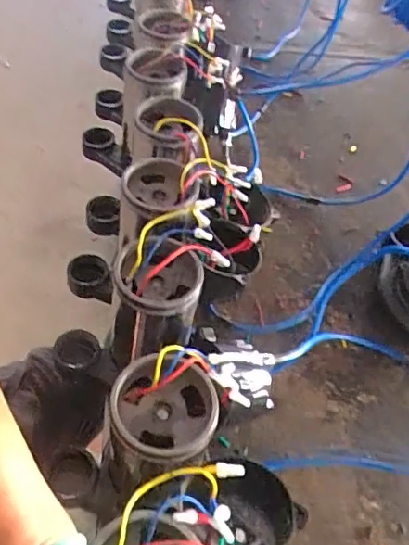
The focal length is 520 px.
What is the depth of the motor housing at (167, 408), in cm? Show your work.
Edge pixels: (105, 408), (220, 409)
Real span ≈ 9.7 cm
Apparent span = √((220 - 105)² + (409 - 408)²) = 115 px
Depth = focal length × real span / apparent span = 520 × 9.7 / 115 = 43.9 cm
